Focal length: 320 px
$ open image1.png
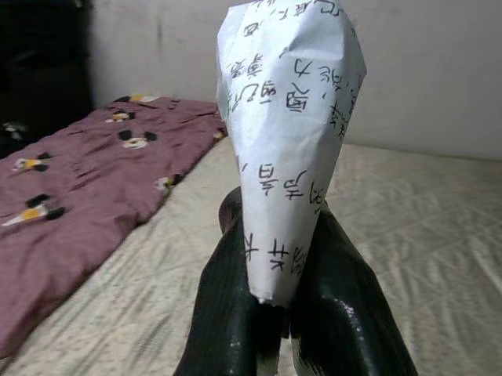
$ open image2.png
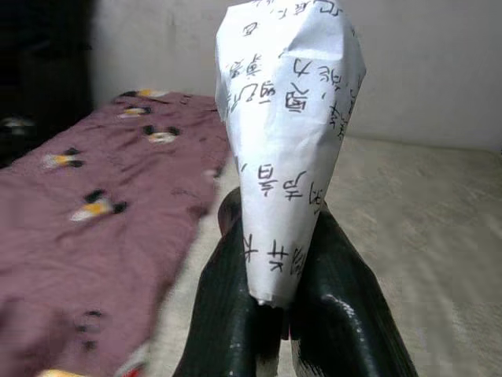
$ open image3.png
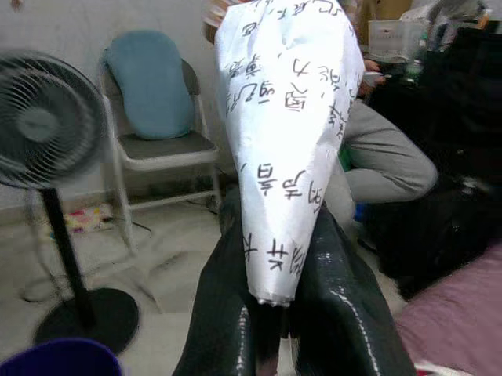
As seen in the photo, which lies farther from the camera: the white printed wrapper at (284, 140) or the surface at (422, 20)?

surface at (422, 20)

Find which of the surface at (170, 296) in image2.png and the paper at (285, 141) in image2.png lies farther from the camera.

surface at (170, 296) in image2.png

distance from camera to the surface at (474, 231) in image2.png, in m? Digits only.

0.824

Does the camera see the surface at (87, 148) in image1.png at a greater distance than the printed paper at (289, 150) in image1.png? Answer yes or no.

Yes.

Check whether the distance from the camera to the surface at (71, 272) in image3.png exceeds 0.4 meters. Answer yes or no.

Yes.

